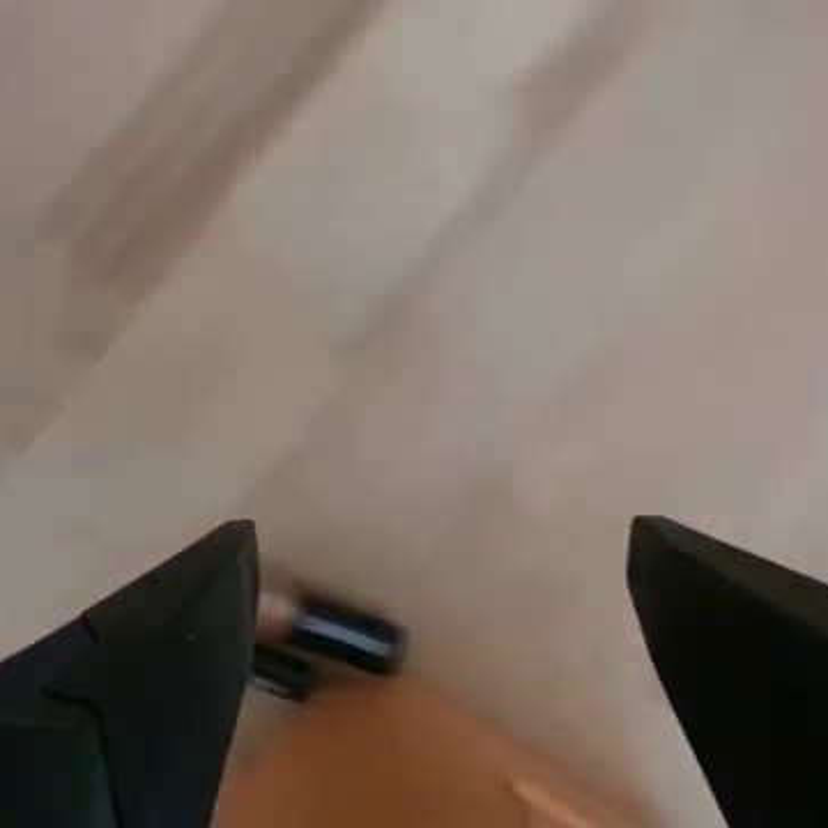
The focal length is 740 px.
Q1. How far do the fingertips need to slide left or right to match up with the dark battery at <334, 631> in centimeters? No need to be exact. Number only. Use signs: + is left.
A1. 2

Q2. How much further along its pointing direction must the tool tip go to reach the level of the dark battery at <334, 631> in centimeters? No need to be exact. Number only.
A2. 6

